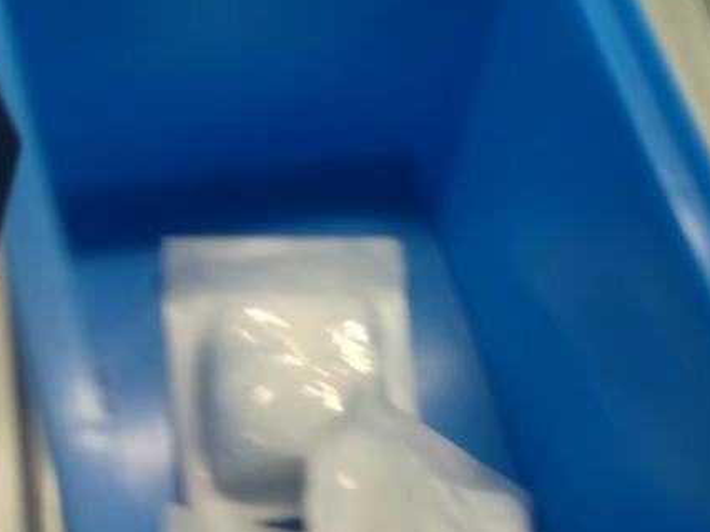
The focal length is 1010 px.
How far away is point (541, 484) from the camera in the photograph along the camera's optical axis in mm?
309

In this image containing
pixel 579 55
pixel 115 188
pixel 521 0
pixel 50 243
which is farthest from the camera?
pixel 115 188

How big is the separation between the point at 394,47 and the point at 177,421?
0.126 m

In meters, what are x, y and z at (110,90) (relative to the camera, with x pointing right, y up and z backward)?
(-0.066, 0.047, -0.278)

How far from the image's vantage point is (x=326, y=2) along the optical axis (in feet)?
0.901

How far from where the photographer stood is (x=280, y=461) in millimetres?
273

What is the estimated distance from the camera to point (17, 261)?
0.183 meters

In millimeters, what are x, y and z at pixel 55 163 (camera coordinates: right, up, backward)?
(-87, 30, -301)

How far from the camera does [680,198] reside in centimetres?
22.6

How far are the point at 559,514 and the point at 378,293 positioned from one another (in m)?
0.086

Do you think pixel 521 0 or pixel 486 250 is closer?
pixel 521 0

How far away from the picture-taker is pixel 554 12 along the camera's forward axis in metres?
0.256

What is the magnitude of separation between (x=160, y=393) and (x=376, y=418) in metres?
0.069

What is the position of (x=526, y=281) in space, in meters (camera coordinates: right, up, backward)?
(0.050, -0.005, -0.294)

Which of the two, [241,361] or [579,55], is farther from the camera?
[241,361]

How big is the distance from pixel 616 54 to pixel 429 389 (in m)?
0.127

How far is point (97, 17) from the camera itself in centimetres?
25.2

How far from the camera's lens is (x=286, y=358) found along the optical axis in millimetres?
281

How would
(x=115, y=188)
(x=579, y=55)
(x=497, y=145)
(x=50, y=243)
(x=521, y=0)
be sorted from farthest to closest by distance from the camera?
(x=115, y=188)
(x=497, y=145)
(x=521, y=0)
(x=579, y=55)
(x=50, y=243)

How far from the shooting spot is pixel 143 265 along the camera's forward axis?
315 millimetres

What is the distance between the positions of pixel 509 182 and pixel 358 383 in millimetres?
73

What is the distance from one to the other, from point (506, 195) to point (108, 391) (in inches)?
5.09

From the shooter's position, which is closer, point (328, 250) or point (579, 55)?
point (579, 55)
